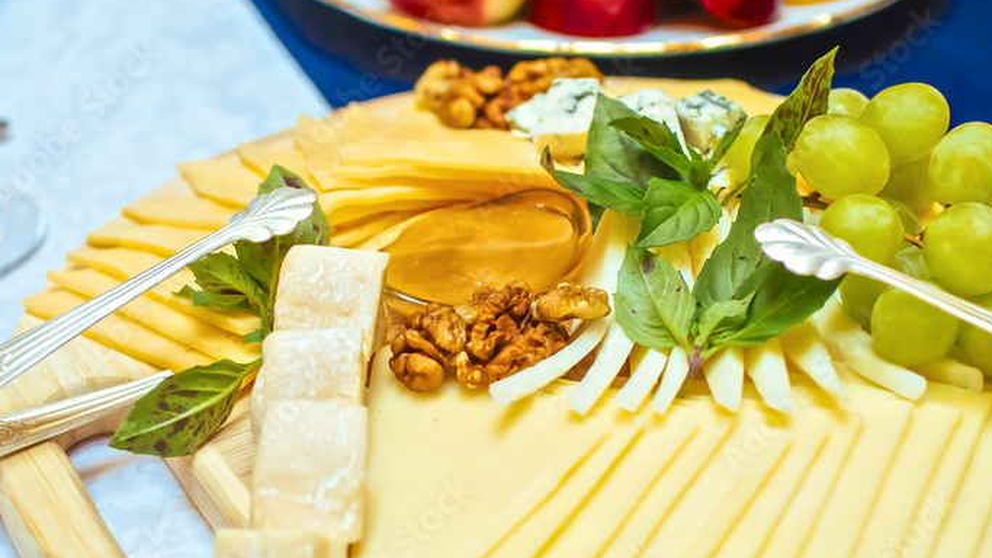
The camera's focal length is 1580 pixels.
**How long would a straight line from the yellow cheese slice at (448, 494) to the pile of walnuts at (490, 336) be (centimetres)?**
about 5.7 cm

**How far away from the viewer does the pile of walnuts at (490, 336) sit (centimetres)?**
about 44.3 cm

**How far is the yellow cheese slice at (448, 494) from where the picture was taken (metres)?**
about 0.406 m

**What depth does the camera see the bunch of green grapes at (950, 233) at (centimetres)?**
about 41.4 cm

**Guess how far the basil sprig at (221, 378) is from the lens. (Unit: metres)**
about 0.441 m

